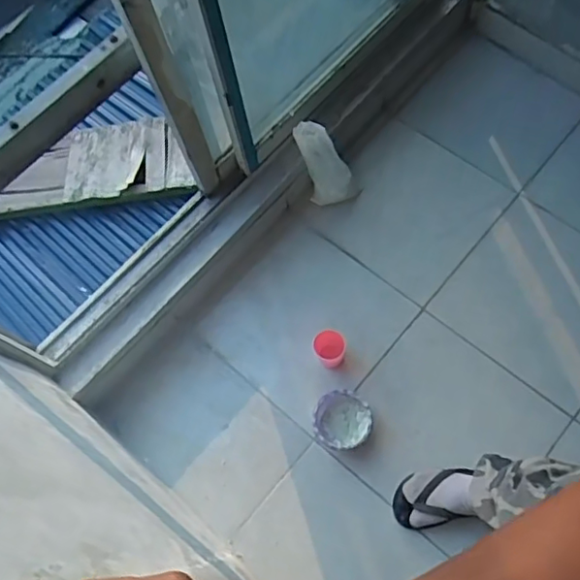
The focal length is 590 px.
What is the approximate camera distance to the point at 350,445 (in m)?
1.28

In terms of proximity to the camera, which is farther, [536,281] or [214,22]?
[536,281]

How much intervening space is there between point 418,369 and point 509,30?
93.9cm

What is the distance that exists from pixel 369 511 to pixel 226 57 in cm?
95.6

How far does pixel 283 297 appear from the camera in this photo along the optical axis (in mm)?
1473

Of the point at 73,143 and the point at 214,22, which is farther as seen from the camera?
the point at 73,143

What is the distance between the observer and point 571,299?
4.699ft

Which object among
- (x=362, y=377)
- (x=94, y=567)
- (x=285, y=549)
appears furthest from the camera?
(x=362, y=377)

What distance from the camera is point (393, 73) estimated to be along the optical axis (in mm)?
1546

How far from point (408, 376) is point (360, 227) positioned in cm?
39.5

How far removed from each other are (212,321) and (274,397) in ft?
0.78

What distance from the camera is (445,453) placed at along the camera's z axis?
128.0cm

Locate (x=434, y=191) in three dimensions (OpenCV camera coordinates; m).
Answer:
(0.366, -0.250, 1.509)

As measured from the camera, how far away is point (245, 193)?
1460 mm

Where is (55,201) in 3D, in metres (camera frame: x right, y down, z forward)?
(-0.987, -0.374, 2.501)

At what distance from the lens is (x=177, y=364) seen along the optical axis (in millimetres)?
1393

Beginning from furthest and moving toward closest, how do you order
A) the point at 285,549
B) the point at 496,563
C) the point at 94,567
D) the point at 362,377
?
the point at 362,377
the point at 285,549
the point at 94,567
the point at 496,563

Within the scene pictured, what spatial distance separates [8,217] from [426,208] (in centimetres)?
183.4

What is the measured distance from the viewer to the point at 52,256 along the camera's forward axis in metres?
2.50

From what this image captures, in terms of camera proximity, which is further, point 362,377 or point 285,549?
point 362,377

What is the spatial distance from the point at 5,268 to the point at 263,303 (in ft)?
4.92

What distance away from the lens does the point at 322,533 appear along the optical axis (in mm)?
1250

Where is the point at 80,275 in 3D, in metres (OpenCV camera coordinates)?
(-0.872, -0.058, 2.464)
